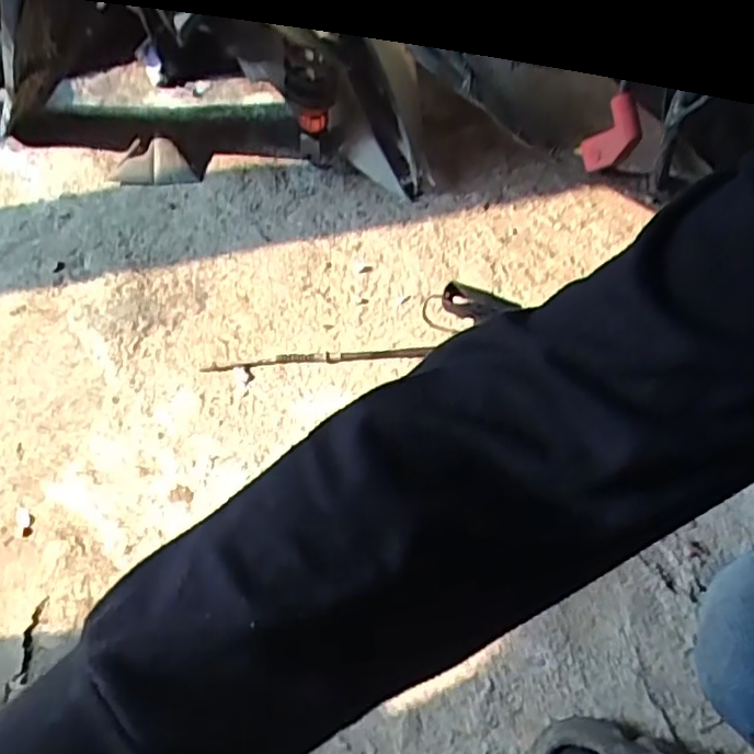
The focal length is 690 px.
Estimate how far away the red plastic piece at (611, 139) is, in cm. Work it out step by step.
Opposite edges: (634, 101), (586, 172)
Physical size ≈ 5.1 cm
Size in pixels = √((634 - 586)² + (172 - 101)²) = 86 px
Distance from the camera = focal length · physical size / size in pixels = 690 · 5.1 / 86 = 40.9 cm
